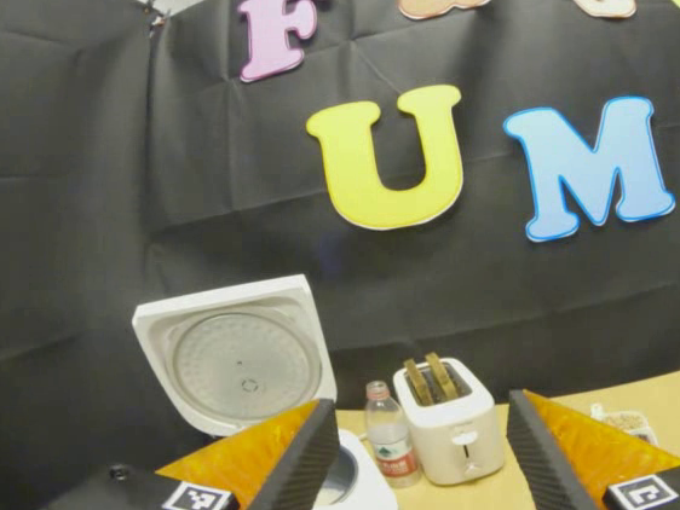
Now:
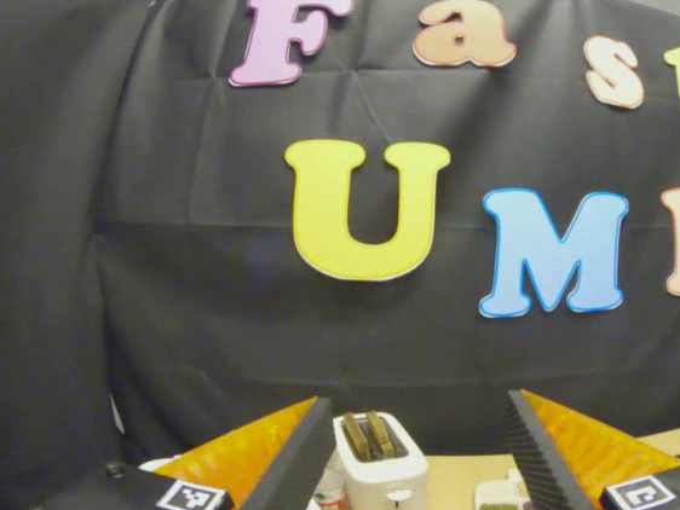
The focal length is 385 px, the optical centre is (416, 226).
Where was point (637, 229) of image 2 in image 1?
[668, 127]
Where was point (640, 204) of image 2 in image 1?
[665, 103]
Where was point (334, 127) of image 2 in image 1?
[346, 93]
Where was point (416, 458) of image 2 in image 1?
[481, 396]
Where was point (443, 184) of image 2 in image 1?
[460, 120]
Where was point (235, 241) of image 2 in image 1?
[278, 216]
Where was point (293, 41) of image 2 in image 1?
[289, 31]
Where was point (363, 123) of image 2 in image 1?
[372, 84]
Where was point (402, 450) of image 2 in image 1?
[466, 389]
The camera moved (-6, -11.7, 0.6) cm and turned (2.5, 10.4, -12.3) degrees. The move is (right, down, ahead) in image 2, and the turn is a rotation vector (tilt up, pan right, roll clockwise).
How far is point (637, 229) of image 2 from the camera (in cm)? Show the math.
Same point in image 1: (668, 127)
Lens distortion: too large to triangulate
Depth by eye: about 85.8 cm
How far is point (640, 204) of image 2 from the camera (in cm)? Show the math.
Same point in image 1: (665, 103)
Lens distortion: too large to triangulate
Depth by eye: about 86.2 cm
